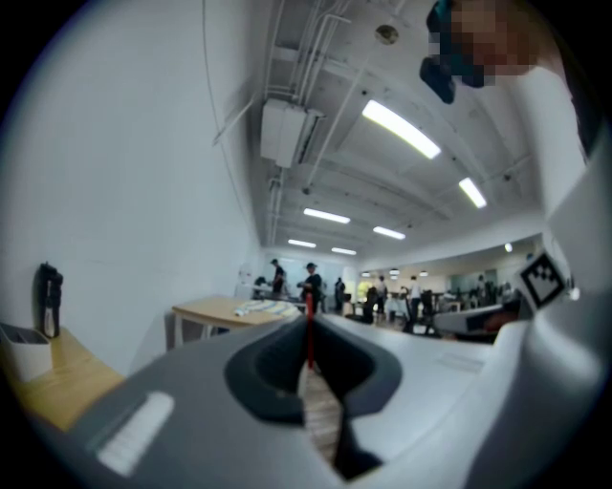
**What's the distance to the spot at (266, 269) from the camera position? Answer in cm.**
596.0

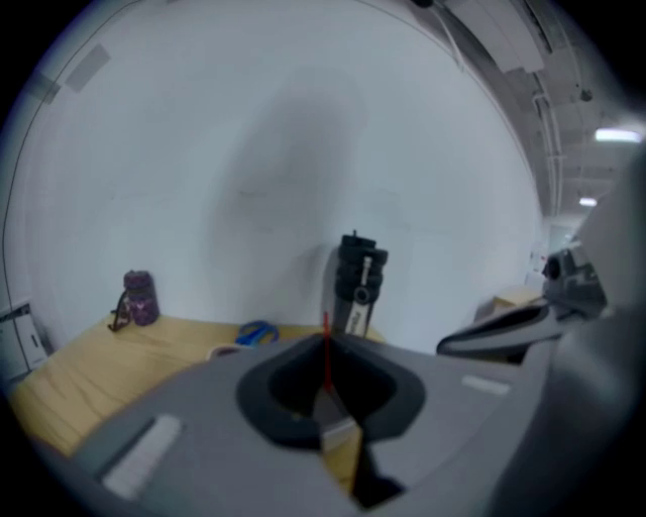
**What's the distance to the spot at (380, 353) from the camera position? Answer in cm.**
6.8

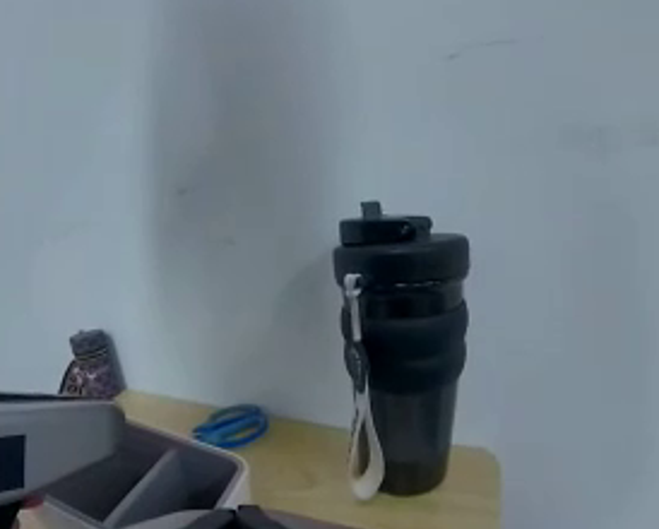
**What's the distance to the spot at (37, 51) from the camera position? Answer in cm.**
38.6

